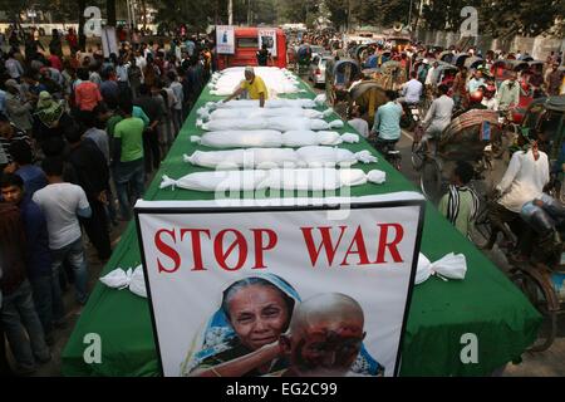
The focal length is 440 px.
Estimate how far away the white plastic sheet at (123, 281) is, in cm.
344.3
